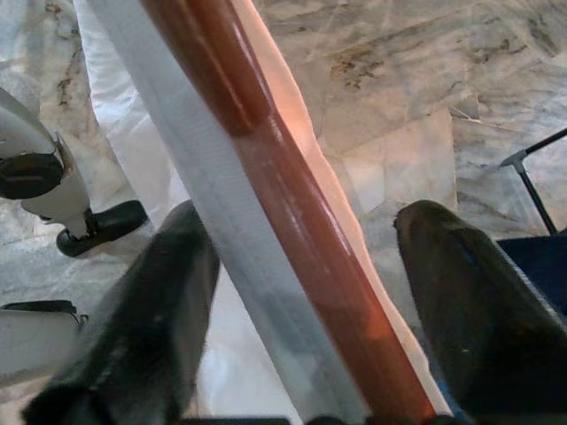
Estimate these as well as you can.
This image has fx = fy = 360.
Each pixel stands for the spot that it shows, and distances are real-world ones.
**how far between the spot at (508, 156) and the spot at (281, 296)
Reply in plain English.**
The straight-line distance between the spot at (508, 156) and the spot at (281, 296) is 117.4cm.

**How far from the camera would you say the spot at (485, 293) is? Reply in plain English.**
The camera is separated from the spot at (485, 293) by 6.3cm.

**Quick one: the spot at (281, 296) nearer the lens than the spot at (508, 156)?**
Yes.

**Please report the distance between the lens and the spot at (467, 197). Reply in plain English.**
In camera coordinates, the spot at (467, 197) has a depth of 97.0cm.

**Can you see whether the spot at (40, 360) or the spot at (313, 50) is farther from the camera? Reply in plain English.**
Of the spot at (40, 360) and the spot at (313, 50), the camera is farther from the spot at (313, 50).

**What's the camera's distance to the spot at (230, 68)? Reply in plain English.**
Seen from the camera, the spot at (230, 68) lies at a depth of 6.5cm.

